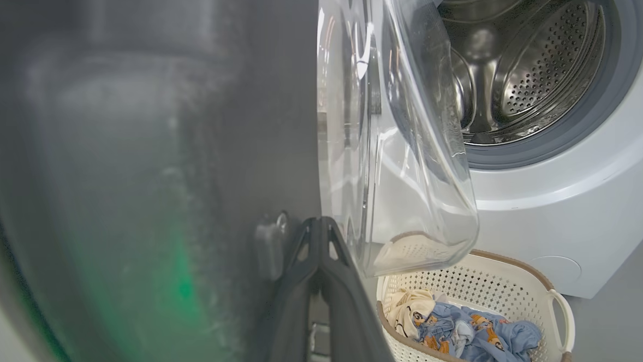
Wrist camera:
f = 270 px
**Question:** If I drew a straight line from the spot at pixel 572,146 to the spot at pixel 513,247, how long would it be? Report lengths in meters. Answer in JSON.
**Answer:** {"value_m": 0.214}

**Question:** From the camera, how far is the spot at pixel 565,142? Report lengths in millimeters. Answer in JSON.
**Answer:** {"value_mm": 391}

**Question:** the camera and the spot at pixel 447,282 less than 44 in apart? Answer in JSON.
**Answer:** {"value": true}

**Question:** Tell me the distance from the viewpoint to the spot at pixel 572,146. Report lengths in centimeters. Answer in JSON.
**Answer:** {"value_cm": 39.4}

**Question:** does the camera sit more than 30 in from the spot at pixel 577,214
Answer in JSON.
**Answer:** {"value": false}

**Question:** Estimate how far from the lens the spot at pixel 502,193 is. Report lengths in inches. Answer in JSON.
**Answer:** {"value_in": 18.7}

